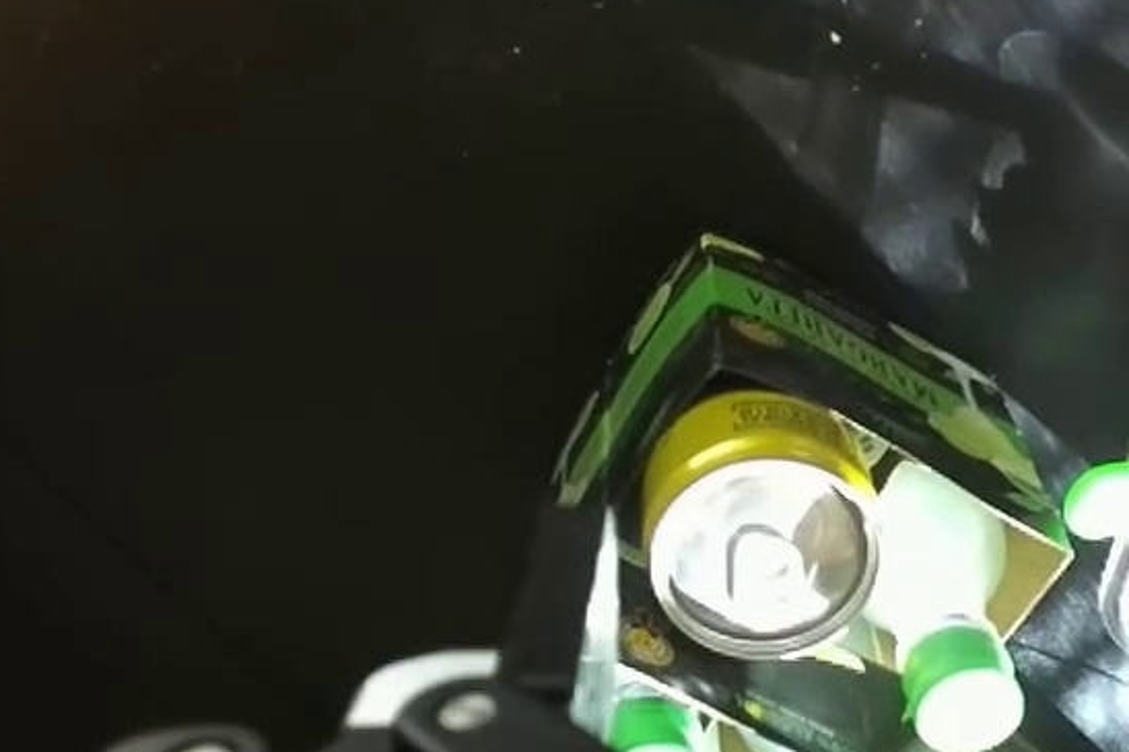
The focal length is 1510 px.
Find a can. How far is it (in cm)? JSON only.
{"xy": [757, 476], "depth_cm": 34.5}
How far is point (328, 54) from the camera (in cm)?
44.7
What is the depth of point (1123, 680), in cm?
56.0
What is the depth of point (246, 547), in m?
0.519
